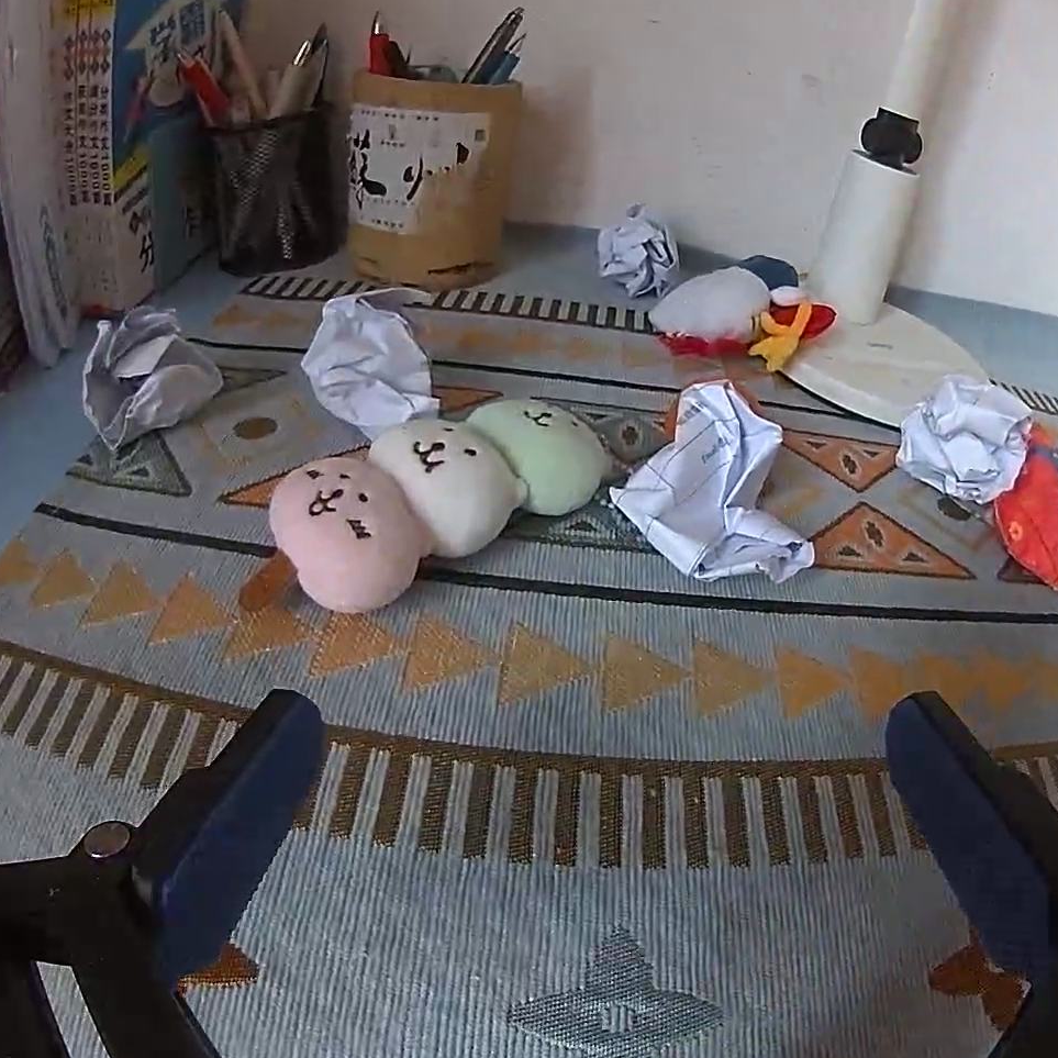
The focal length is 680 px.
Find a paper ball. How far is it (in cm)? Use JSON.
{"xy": [714, 493], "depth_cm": 22.5}
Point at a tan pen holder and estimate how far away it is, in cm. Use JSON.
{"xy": [434, 180], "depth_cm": 31.8}
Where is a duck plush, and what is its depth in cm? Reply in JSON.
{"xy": [736, 312], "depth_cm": 31.8}
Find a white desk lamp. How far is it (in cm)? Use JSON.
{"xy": [884, 208], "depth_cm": 33.4}
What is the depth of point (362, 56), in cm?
34.4
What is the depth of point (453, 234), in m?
0.34
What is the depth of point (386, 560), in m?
0.17
